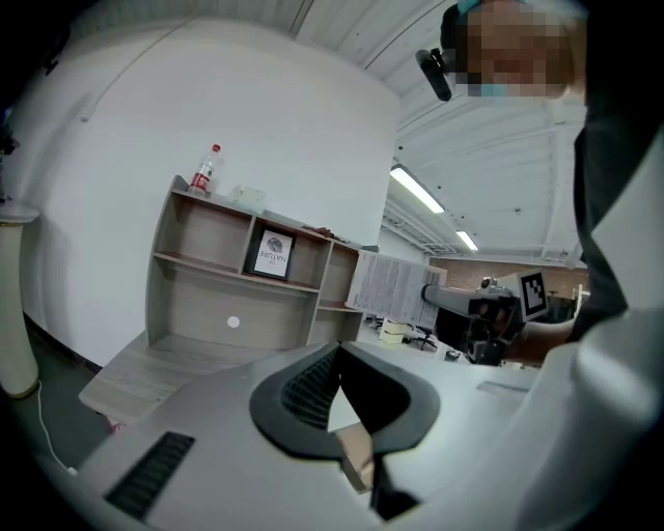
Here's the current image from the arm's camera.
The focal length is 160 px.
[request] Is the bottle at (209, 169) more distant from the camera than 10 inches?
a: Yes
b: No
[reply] a
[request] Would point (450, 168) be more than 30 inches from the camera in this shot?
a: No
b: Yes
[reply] b
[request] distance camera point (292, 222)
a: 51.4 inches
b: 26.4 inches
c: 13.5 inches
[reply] b
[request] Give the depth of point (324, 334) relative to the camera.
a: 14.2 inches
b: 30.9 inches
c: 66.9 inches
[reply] b
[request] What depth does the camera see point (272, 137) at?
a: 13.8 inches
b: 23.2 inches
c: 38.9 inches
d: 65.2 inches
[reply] b
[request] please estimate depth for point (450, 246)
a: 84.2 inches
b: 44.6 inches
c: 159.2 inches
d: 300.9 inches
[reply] c
